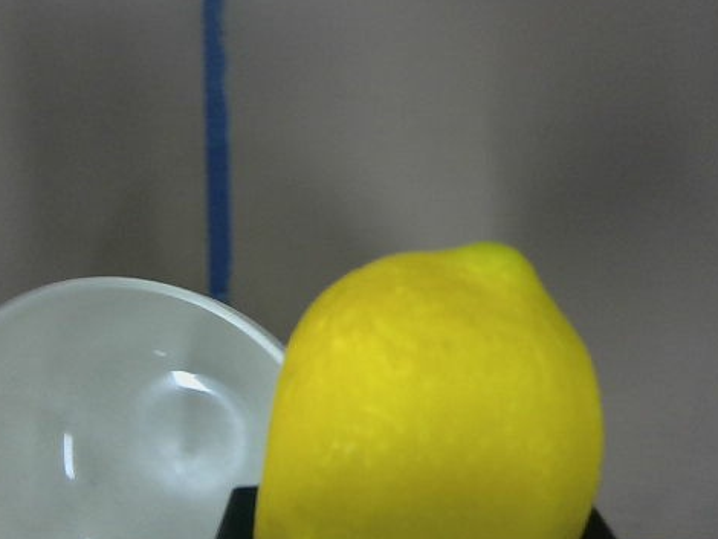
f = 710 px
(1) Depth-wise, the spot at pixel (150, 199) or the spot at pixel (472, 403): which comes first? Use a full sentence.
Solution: Between the spot at pixel (150, 199) and the spot at pixel (472, 403), the one closer to the camera is the spot at pixel (472, 403).
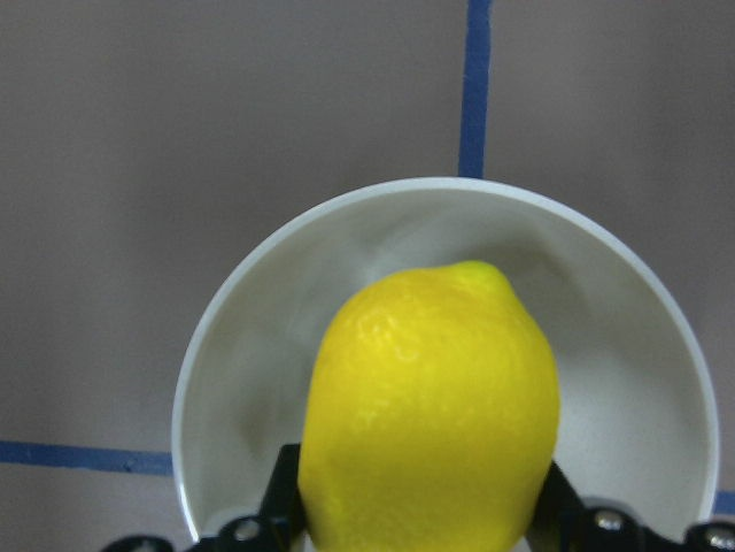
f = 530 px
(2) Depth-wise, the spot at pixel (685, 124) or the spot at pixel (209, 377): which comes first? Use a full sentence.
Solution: Between the spot at pixel (685, 124) and the spot at pixel (209, 377), the one closer to the camera is the spot at pixel (209, 377).
